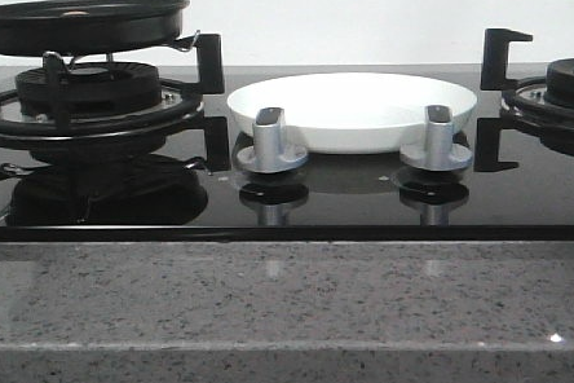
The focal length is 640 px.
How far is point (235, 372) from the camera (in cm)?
23.7
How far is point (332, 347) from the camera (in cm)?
23.4
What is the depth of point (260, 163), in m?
0.351
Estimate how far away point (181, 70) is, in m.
0.793
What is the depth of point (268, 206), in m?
0.361
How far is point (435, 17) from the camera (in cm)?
76.3
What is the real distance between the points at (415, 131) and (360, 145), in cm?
3.6
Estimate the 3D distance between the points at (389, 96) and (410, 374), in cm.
35.8
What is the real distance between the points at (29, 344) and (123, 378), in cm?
3.7
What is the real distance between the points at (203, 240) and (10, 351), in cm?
10.2
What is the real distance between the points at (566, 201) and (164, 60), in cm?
55.0
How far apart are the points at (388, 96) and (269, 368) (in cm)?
36.3
